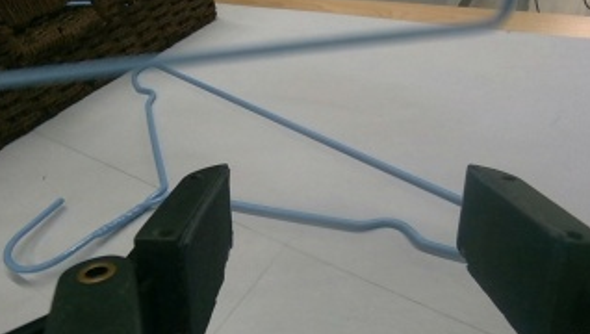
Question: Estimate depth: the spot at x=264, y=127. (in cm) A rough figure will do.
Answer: ~32 centimetres

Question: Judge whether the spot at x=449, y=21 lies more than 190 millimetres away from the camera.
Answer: yes

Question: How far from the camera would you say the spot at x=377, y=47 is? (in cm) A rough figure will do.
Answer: ~39 centimetres

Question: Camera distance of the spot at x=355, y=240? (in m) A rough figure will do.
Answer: ~0.22 metres

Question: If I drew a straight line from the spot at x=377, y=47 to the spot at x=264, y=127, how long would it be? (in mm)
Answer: ~150 millimetres

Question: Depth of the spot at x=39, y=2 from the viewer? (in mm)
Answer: ~346 millimetres

